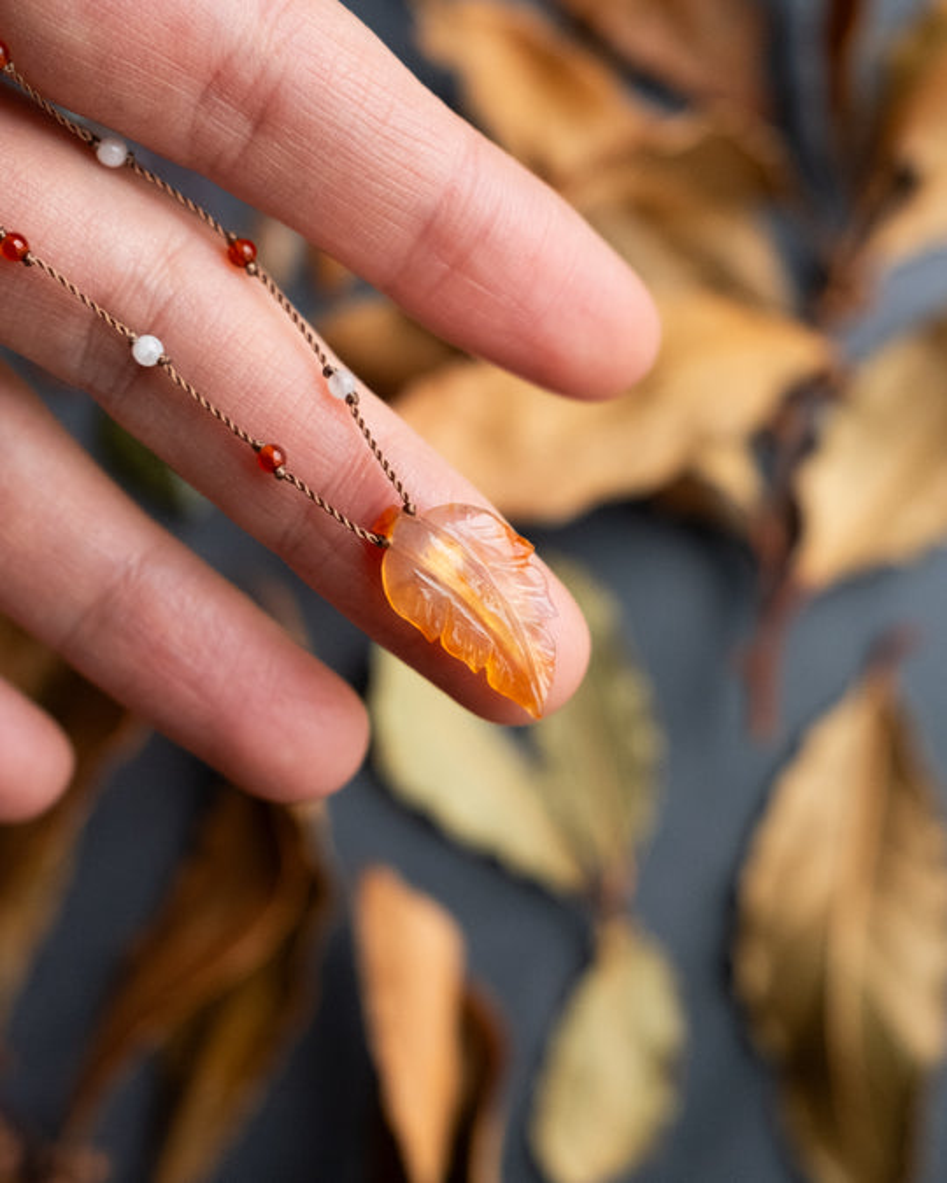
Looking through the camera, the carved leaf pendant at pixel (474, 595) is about 15 centimeters away.
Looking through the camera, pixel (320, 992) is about 20 centimeters away.
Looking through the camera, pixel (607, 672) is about 20 centimeters away.
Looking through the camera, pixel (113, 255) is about 15 centimeters away.
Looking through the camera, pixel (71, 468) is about 16 centimeters away.
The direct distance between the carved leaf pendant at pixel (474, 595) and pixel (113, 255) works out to 4 centimeters.
